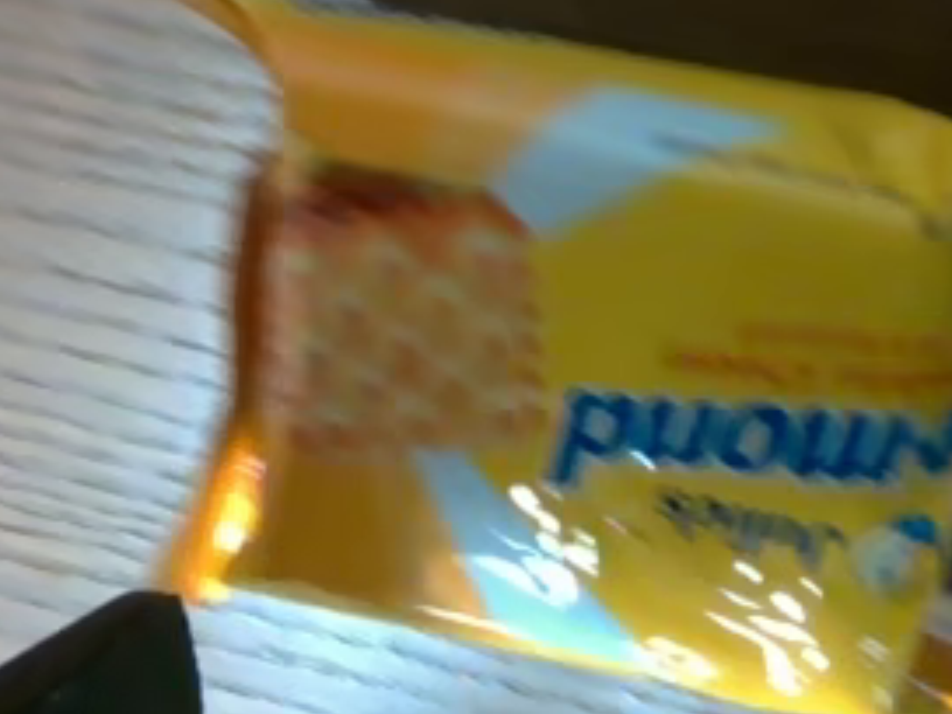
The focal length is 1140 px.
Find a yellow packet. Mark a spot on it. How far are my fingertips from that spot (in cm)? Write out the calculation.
Where the fingertips would meet: at (615, 660), depth: about 9.5 cm
Yellow packet: at (663, 302), depth: about 8.5 cm
Ahead = object depth - fingertip depth = 8.5 - 9.5 = -1.0 cm
Right of the fingertips: about 0.4 cm
Down from the fingertips: about -3.0 cm
Distance = sqrt(ahead^2 + right^2 + down^2) = sqrt((-1.0)^2 + 0.4^2 + (-3.0)^2) = 3.2 cm
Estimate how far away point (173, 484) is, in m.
0.123
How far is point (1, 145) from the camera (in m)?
0.112
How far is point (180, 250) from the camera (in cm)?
11.4
